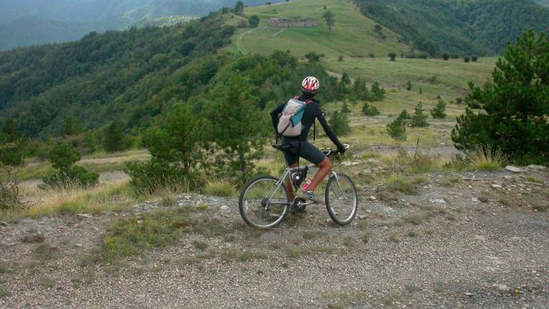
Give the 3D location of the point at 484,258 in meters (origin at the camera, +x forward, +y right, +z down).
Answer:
(5.61, 2.53, 1.26)

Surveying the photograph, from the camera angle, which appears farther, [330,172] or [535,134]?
[535,134]

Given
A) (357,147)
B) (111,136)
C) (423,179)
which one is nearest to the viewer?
(423,179)

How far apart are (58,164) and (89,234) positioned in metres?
15.5

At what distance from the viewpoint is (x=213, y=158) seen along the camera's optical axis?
40.7ft

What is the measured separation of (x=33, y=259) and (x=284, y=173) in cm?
309

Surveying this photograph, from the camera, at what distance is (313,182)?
246 inches

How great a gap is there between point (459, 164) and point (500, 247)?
164 inches

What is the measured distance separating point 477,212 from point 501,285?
7.78ft

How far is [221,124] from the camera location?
38.3 ft

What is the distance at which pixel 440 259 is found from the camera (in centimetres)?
555

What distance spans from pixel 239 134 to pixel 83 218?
5812 millimetres

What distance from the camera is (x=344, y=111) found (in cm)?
4162

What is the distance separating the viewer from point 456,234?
632 cm

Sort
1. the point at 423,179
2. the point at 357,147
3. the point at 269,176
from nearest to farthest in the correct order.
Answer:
the point at 269,176 < the point at 423,179 < the point at 357,147

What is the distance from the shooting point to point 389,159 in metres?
14.3

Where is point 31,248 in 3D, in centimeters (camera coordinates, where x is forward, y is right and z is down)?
(527, -276, 107)

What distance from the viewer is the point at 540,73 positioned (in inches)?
396

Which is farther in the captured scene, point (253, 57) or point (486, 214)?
point (253, 57)

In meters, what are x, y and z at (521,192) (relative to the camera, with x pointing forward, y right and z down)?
(7.96, 4.23, 0.66)

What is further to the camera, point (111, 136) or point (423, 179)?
point (111, 136)

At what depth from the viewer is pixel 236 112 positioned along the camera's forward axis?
38.7ft

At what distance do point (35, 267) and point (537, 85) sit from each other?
32.7 feet
